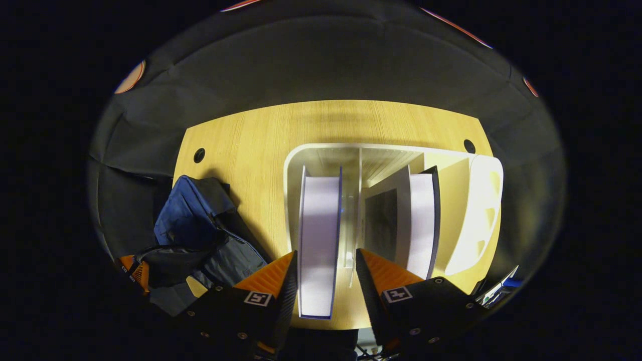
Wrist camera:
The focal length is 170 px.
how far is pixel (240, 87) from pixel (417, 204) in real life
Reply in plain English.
Measured in 3D, the distance from pixel (417, 204) to pixel (240, 87) is 41.6 cm.

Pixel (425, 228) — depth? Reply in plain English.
The range from the camera to pixel (425, 228) is 11.2 cm.

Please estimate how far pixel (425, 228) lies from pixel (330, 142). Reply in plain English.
The vector from pixel (425, 228) to pixel (330, 142) has a length of 29.7 cm.

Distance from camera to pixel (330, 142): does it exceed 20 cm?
Yep

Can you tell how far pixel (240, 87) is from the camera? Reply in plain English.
The distance from the camera to pixel (240, 87) comes out to 26.9 cm.

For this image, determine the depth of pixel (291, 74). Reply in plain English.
Pixel (291, 74) appears at a camera distance of 24.5 cm.

